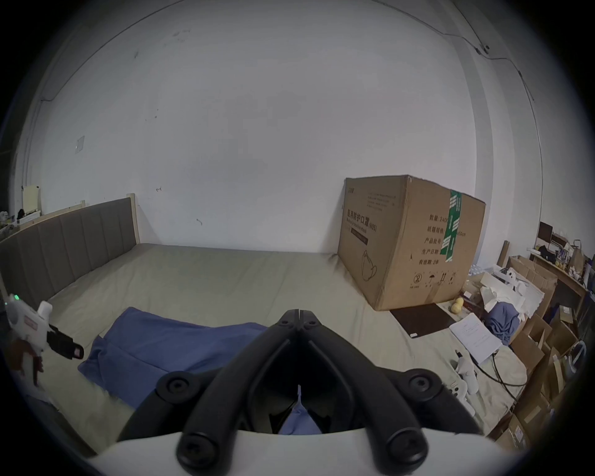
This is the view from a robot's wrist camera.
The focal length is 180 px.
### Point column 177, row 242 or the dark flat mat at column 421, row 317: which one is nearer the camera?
Going with the dark flat mat at column 421, row 317.

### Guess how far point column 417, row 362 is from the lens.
Maybe 33.8 centimetres.

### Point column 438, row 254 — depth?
Approximately 53.2 centimetres.

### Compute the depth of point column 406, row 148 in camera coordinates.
It's about 99.2 centimetres away.

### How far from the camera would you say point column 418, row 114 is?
It's roughly 90.3 centimetres from the lens.

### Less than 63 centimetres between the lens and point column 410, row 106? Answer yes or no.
No

